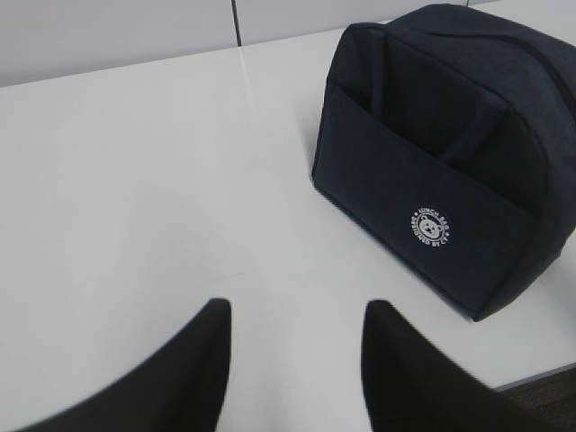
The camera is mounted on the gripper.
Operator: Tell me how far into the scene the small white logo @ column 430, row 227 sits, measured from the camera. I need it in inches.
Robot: 13.9 inches
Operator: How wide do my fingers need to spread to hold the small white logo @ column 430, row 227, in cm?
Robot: 3.2 centimetres
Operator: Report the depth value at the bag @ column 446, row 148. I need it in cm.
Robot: 31.4 centimetres
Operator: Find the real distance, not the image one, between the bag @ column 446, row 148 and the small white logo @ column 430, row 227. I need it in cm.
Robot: 7.0 centimetres
